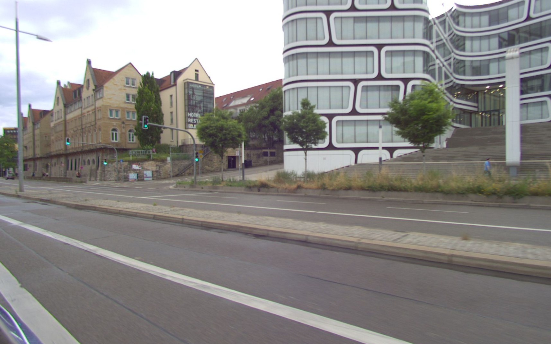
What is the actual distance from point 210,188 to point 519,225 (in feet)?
72.3

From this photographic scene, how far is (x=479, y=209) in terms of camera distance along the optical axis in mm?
12651

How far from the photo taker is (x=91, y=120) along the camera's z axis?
190 feet

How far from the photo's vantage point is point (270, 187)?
22822 mm

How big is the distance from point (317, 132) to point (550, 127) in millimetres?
34373

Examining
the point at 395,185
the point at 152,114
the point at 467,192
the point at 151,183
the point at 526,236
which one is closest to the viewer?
the point at 526,236

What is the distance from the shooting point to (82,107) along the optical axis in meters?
61.3

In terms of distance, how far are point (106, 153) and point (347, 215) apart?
53258mm

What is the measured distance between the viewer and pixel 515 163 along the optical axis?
23612 millimetres

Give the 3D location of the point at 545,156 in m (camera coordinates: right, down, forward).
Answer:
(21.70, -1.25, 25.98)

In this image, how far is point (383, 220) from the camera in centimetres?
979

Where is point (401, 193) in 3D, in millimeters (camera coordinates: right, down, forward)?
(6766, 1135, 17239)

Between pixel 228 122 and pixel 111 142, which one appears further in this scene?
pixel 111 142

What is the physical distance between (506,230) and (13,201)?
2404 cm

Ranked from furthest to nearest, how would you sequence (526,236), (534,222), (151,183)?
(151,183)
(534,222)
(526,236)

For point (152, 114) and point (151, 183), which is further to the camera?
point (152, 114)

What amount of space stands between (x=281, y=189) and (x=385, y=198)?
743cm

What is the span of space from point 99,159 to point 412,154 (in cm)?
4856

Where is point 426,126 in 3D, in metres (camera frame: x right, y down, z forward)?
(8.38, -2.45, 17.83)

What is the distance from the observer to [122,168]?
47554mm

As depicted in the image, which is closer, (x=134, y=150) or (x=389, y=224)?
(x=389, y=224)

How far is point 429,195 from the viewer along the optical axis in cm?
1645

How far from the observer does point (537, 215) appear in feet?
35.4
